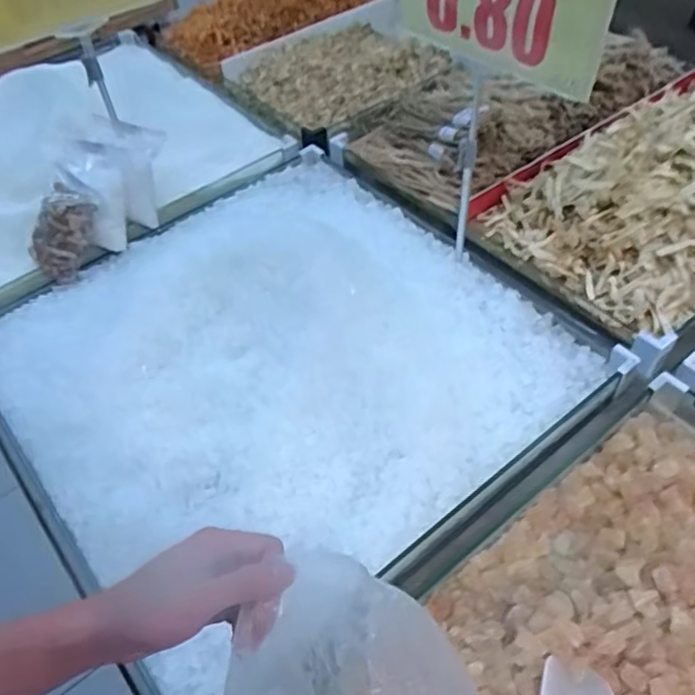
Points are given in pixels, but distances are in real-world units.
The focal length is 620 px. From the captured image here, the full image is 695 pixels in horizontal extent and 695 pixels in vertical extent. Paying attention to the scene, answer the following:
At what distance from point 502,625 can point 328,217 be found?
69.7cm

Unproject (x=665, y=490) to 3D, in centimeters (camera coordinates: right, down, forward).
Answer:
(39.3, 17.9, 76.2)

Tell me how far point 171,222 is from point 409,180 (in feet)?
1.494

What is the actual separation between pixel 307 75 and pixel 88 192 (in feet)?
2.125

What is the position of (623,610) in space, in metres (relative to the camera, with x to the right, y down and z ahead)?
(0.288, 0.277, 0.637)

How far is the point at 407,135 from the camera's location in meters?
1.238

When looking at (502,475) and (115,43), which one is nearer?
(502,475)

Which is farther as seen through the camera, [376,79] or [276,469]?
[376,79]

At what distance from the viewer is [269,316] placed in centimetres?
87.6

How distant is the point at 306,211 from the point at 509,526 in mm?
621

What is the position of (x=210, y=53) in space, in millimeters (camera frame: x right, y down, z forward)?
(-343, -728, 1575)

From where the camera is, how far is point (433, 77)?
1.463 m

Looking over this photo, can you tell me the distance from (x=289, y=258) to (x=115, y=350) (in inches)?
11.83

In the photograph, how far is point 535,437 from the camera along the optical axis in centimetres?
81.8

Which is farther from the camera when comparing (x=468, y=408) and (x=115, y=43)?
(x=115, y=43)

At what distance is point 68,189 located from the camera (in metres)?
1.034

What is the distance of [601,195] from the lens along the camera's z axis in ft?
3.415

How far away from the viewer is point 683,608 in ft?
2.064

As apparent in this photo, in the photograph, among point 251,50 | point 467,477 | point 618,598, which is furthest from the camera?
point 251,50

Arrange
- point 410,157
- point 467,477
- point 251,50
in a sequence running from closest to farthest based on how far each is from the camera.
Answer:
point 467,477 → point 410,157 → point 251,50

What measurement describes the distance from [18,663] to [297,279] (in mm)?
618

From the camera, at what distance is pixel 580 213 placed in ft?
3.442

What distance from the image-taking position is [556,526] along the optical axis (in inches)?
30.18
